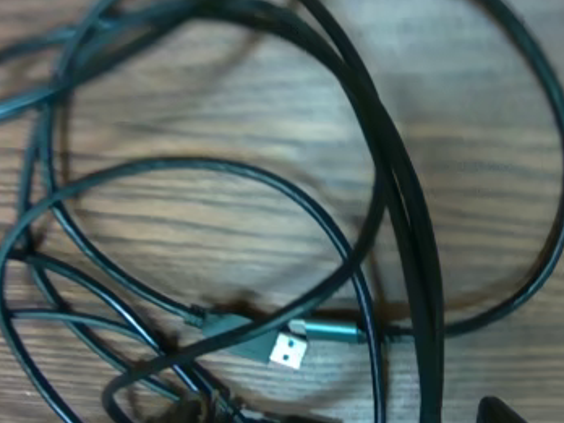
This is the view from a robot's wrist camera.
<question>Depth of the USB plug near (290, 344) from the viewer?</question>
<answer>Around 205 mm.</answer>
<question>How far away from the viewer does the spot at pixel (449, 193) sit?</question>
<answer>Around 184 mm.</answer>
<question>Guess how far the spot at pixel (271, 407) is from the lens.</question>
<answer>Around 220 mm.</answer>
